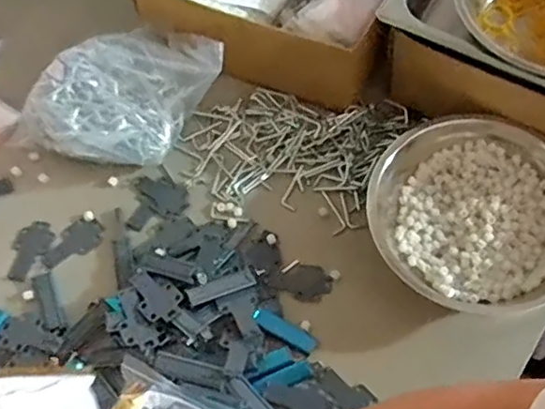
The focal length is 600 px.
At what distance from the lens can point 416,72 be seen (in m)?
0.747

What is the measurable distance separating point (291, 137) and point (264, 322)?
0.831ft

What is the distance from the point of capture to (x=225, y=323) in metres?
0.658

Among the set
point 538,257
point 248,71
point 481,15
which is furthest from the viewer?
point 248,71

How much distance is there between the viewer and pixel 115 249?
0.746 metres

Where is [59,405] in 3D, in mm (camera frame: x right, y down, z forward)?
(-154, 149, 464)

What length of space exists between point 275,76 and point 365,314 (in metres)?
0.333

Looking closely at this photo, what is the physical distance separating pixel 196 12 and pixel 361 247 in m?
0.357

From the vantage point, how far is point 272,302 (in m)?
0.692

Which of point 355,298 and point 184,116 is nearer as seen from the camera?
point 355,298

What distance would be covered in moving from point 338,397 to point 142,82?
0.454m

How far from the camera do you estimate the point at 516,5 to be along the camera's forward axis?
74.7cm

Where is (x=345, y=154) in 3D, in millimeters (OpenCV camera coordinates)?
(95, -63, 767)

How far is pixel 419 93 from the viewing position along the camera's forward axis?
2.548ft

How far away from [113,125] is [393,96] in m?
0.357

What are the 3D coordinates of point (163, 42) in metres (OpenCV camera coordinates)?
(-0.139, -0.212, 0.840)

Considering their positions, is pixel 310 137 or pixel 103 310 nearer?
pixel 103 310

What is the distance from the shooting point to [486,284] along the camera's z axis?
65.1 cm

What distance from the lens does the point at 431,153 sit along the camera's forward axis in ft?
2.394

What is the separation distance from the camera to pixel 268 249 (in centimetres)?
71.9

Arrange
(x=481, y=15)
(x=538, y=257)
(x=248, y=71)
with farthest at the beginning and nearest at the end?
(x=248, y=71) → (x=481, y=15) → (x=538, y=257)

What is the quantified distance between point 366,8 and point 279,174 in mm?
236

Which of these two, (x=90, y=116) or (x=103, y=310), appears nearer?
(x=103, y=310)
